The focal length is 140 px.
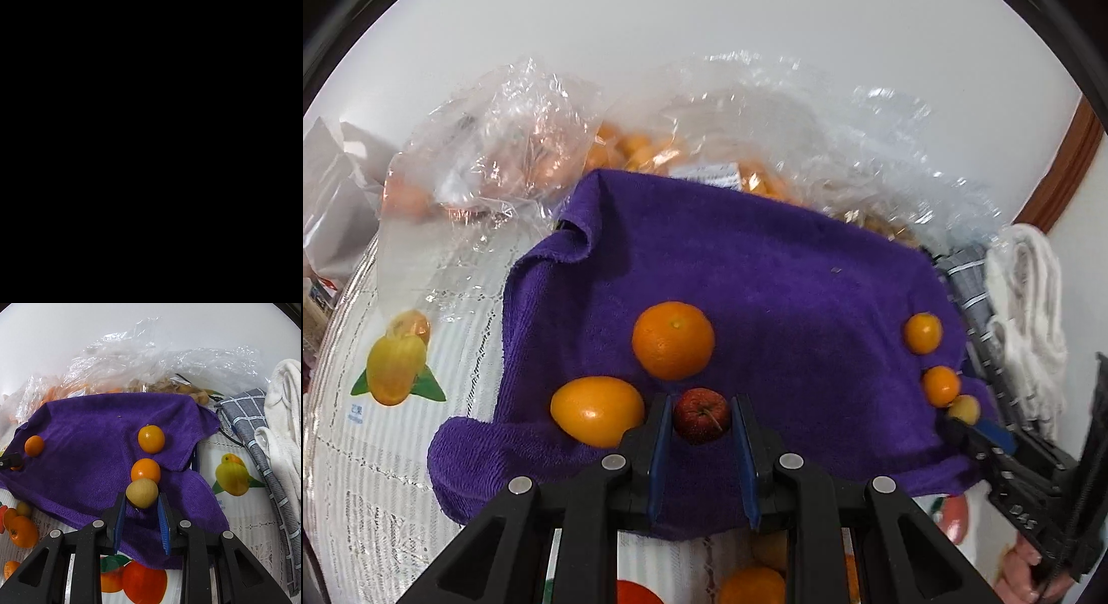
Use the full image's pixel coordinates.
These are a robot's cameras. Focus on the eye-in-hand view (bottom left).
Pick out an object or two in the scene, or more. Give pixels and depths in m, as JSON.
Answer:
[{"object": "small orange", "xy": [145, 470], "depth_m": 0.134}, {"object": "towel", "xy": [92, 446], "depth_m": 0.195}, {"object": "round tan fruit", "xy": [142, 493], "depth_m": 0.108}, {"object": "grey checked cloth", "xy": [243, 409], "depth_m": 0.183}]

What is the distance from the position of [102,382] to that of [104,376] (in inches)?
0.74

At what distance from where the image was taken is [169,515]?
0.083 metres

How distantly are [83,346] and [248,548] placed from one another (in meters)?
0.484

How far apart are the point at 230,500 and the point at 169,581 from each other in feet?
0.352

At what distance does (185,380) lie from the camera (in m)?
0.239

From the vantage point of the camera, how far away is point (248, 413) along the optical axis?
0.178 m

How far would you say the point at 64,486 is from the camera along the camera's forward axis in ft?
0.508

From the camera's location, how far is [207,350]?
6.54 inches

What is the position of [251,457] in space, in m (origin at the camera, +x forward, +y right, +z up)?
(0.169, 0.146, -0.004)

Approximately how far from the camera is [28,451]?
178 mm

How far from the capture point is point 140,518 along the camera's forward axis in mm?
126

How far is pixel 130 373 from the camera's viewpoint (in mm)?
237

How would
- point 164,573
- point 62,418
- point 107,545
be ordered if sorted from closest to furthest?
point 107,545
point 164,573
point 62,418

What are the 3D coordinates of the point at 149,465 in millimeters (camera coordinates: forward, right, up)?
(138, -1, -11)

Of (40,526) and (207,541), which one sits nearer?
(207,541)

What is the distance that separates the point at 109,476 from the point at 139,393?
14.6 centimetres

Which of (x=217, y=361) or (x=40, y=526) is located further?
(x=217, y=361)
